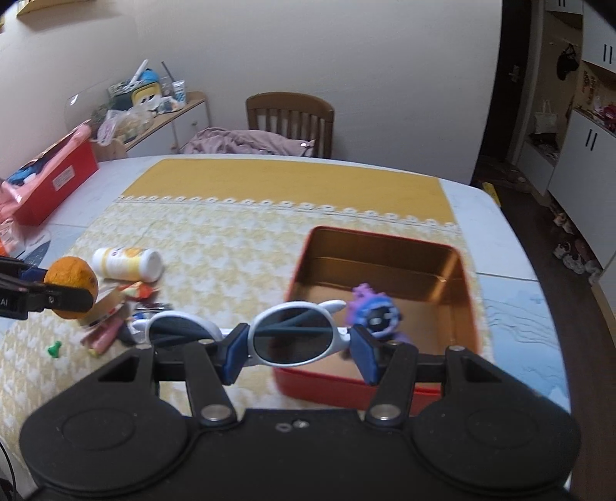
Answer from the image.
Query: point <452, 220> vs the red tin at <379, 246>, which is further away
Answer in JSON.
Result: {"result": "point <452, 220>"}
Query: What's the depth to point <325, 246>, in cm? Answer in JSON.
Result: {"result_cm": 35.4}
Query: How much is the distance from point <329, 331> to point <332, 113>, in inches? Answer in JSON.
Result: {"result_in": 38.3}
